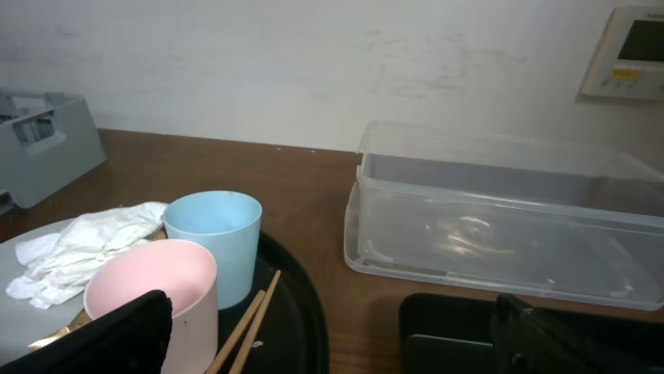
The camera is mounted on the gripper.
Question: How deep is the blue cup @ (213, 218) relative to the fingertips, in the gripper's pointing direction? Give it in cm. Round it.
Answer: 20 cm forward.

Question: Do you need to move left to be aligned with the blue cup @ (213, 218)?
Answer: Yes

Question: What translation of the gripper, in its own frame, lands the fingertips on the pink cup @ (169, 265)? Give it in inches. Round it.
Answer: The fingertips will meet the pink cup @ (169, 265) after a gripper-frame move of 5 in left, 3 in down and 5 in forward.

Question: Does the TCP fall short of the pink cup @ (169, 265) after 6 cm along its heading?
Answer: Yes

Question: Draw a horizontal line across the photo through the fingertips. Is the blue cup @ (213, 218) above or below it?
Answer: The blue cup @ (213, 218) appears above the fingertips in the photo.

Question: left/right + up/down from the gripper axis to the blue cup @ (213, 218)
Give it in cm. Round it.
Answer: Move the gripper 11 cm left and 9 cm down.

